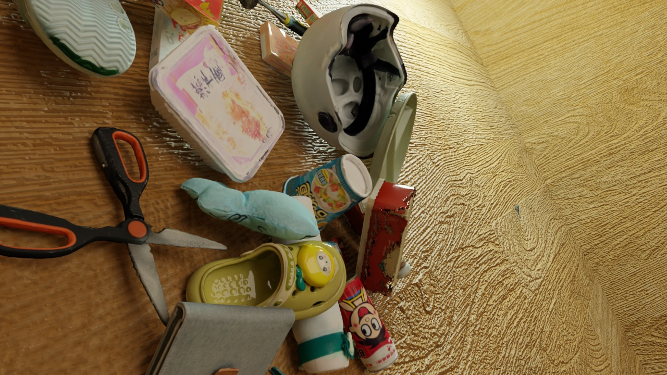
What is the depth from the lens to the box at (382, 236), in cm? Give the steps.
Opposite edges: (393, 183), (372, 291)
Actual span parallel to the image plane ≈ 17.0 cm
Apparent span = √((393 - 372)² + (291 - 183)²) = 110 px
Focal length ≈ 480 px
Depth = focal length × actual span / apparent span = 480 × 17.0 / 110 = 74.2 cm
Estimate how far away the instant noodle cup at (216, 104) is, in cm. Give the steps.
Opposite edges: (169, 52), (262, 163)
Actual span parallel to the image plane ≈ 18.6 cm
Apparent span = √((262 - 169)² + (163 - 52)²) = 145 px
Depth = focal length × actual span / apparent span = 480 × 18.6 / 145 = 61.6 cm
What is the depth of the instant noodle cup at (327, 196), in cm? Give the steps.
Opposite edges: (290, 195), (350, 154)
Actual span parallel to the image plane ≈ 11.1 cm
Apparent span = √((350 - 290)² + (195 - 154)²) = 73 px
Depth = focal length × actual span / apparent span = 480 × 11.1 / 73 = 73.0 cm
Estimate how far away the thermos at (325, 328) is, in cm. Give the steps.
Opposite edges: (293, 196), (331, 372)
Actual span parallel to the image plane ≈ 23.4 cm
Apparent span = √((331 - 293)² + (372 - 196)²) = 180 px
Depth = focal length × actual span / apparent span = 480 × 23.4 / 180 = 62.4 cm
